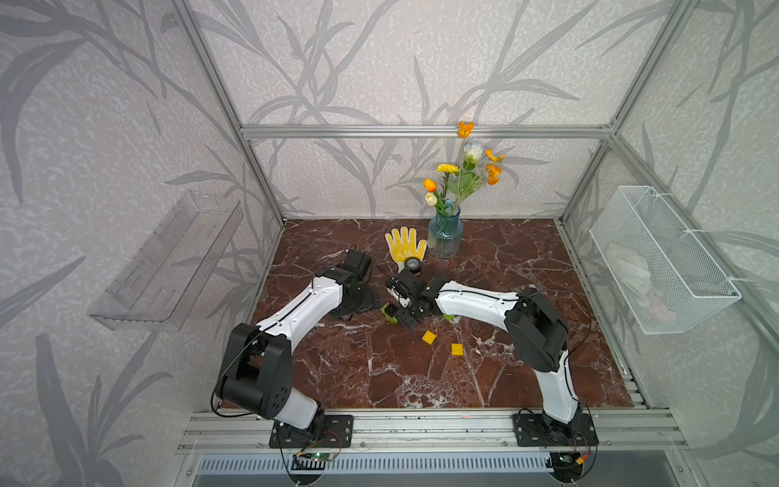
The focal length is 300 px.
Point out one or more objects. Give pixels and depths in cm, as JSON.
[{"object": "aluminium front rail", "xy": [376, 432], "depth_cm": 76.5}, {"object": "blue glass vase", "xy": [444, 231], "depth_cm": 104.0}, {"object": "artificial flower bouquet", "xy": [458, 185], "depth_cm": 96.8}]
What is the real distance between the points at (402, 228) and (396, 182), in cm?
18.1
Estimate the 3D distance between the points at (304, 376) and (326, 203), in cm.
65.9
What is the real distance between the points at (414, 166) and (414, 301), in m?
0.54
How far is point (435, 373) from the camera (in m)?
0.85
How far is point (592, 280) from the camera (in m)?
1.10
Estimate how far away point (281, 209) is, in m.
1.23
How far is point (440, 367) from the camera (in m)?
0.86
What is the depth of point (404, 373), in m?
0.85
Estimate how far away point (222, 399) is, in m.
0.45
